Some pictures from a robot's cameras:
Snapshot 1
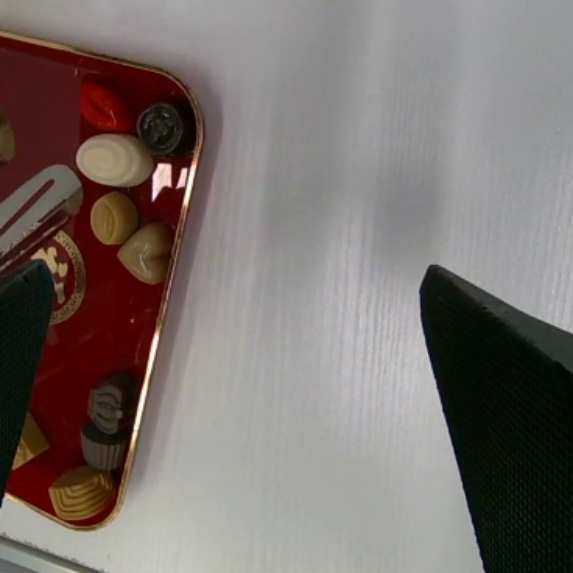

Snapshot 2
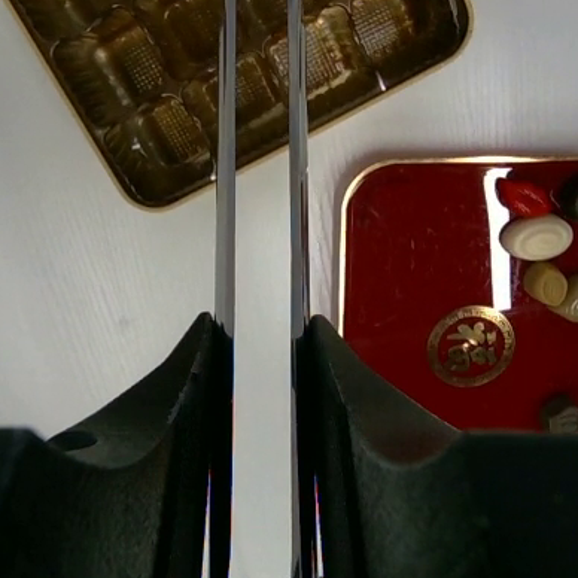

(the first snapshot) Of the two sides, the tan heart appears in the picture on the left.
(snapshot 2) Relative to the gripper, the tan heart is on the right.
